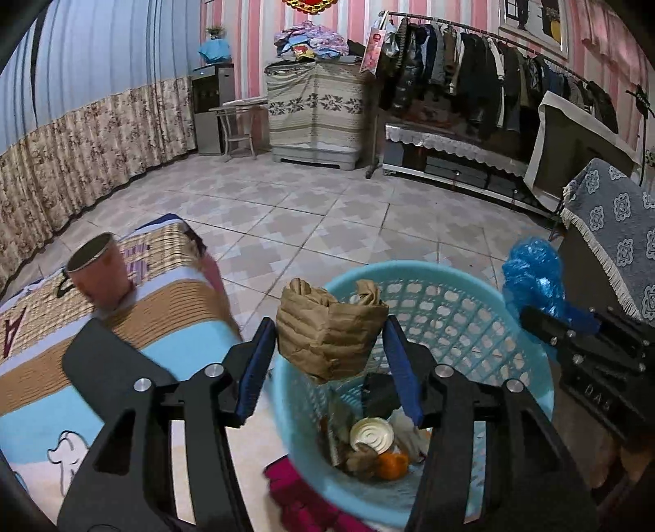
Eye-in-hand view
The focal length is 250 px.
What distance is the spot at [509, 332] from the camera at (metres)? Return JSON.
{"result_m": 0.213}
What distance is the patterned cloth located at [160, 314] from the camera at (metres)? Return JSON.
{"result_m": 0.218}
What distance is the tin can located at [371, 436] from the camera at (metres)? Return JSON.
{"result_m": 0.289}
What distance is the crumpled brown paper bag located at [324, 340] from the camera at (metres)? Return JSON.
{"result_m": 0.101}
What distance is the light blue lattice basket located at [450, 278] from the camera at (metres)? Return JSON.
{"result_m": 0.253}
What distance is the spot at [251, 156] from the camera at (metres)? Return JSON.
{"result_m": 2.246}
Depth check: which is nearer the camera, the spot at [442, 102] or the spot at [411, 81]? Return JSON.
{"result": "spot at [411, 81]"}
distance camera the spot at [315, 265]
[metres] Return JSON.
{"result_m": 1.028}
